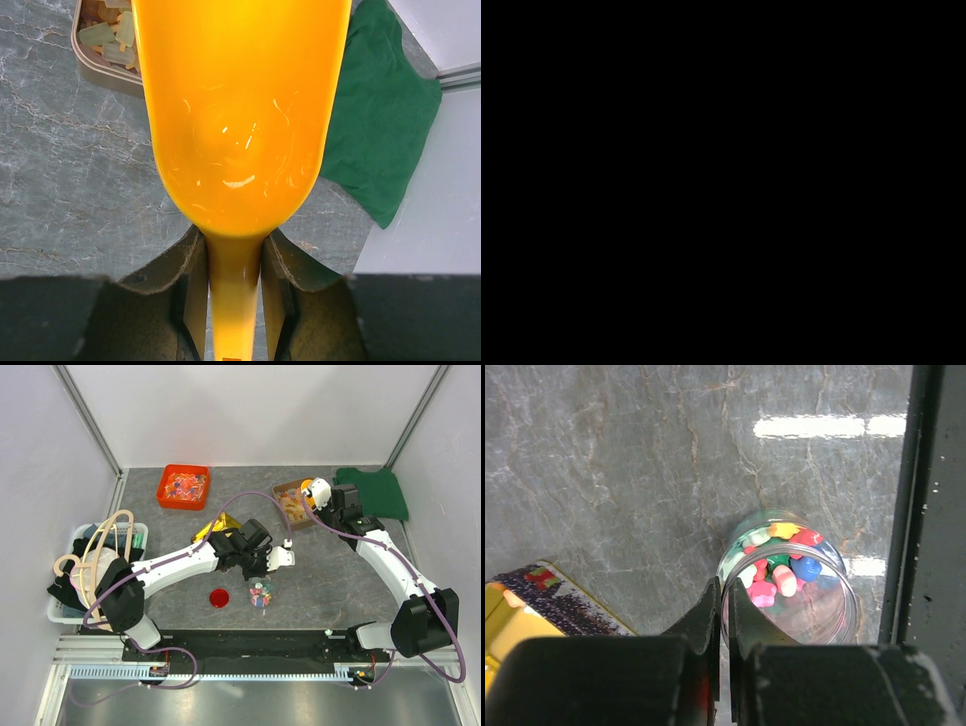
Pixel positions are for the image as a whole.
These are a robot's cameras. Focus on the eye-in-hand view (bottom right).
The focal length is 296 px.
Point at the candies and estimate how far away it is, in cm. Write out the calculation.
Position in the image: (782, 567)
Edges: (779, 566), (792, 596)
Size in the image = sqrt((792 - 779)**2 + (596 - 566)**2) = 33 px
Physical size ~ 2.1 cm
Distance = focal length * physical size / size in the image = 296 * 2.1 / 33 = 18.8 cm
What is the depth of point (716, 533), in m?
0.253
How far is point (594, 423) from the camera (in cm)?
23.7
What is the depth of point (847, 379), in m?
0.223
